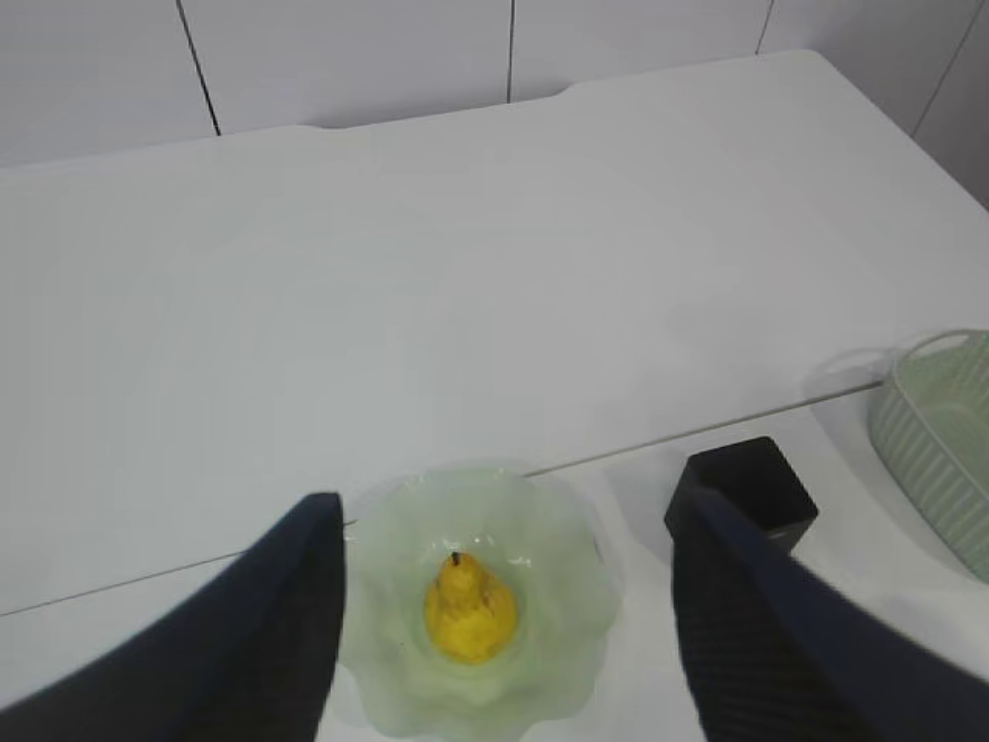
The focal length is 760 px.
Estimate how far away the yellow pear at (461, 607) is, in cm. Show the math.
Physical span ~ 7.0 cm
Edge pixels: (432, 582), (505, 645)
Apparent span = sqrt((505 - 432)**2 + (645 - 582)**2) = 96 px
Depth = focal length * physical span / apparent span = 760 * 7.0 / 96 = 55.4 cm
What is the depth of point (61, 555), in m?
0.64
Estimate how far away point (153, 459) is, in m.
0.70
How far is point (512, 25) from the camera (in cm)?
101.9
